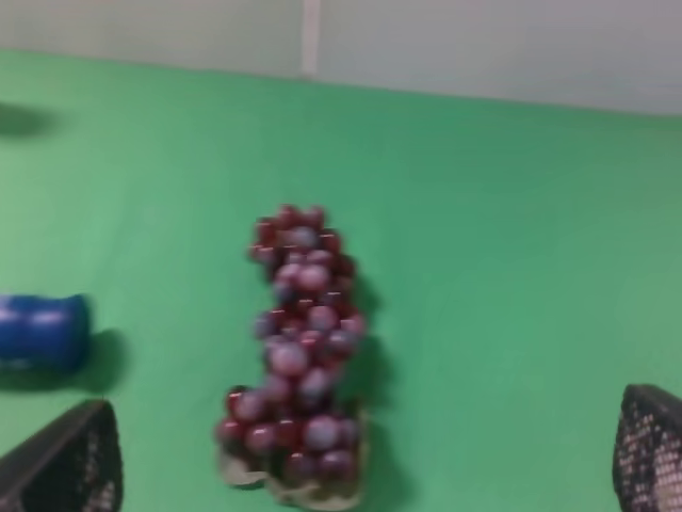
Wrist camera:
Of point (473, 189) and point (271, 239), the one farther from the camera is point (473, 189).
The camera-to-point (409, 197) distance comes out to 581 millimeters.
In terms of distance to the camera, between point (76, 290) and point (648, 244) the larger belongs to point (648, 244).
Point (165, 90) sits 673 millimeters from the camera.
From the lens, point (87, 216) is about 534 millimeters away.
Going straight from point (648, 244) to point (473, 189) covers 155 millimeters.
